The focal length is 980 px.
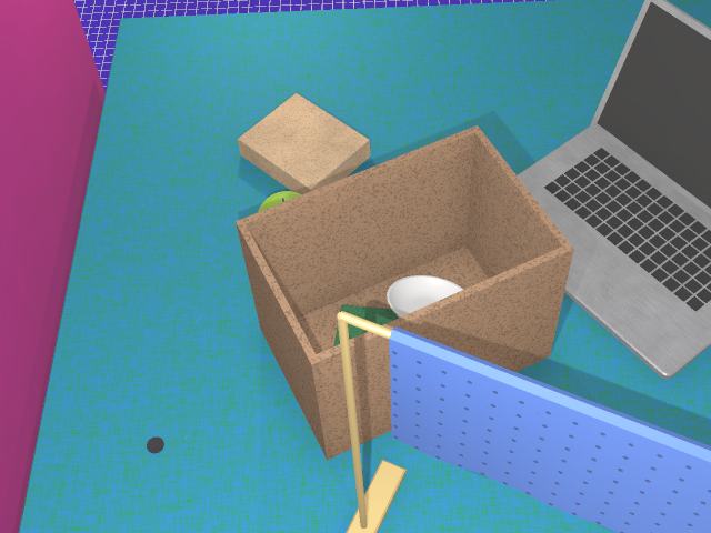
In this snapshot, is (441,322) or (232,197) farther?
(232,197)

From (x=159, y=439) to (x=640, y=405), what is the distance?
567 mm

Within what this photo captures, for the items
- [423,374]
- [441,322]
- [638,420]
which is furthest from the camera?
[441,322]

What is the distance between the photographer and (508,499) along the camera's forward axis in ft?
3.593

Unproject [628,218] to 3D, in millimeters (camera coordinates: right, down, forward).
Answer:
(361, -64, 1300)

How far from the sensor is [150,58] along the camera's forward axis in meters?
1.542

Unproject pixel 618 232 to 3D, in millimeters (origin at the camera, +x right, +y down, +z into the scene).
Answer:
(344, -44, 1288)

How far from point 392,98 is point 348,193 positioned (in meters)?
0.409

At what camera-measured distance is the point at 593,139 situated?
4.544 ft

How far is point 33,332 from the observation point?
136.1 cm

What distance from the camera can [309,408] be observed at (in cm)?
109.8

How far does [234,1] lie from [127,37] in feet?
3.621

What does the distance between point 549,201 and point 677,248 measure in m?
0.176

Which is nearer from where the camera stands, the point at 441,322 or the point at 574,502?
the point at 574,502

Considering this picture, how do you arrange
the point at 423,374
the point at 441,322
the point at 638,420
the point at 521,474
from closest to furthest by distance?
the point at 638,420, the point at 423,374, the point at 521,474, the point at 441,322

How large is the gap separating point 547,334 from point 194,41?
30.25 inches

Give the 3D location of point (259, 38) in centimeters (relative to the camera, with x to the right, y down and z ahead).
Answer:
(-15.2, -36.2, 155.8)

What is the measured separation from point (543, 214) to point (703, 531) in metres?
0.417

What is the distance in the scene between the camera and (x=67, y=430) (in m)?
1.170

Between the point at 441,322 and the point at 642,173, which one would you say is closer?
the point at 441,322

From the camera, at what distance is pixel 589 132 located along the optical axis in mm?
1393

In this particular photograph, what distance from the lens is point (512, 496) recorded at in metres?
1.096

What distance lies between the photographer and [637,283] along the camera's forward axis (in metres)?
1.240
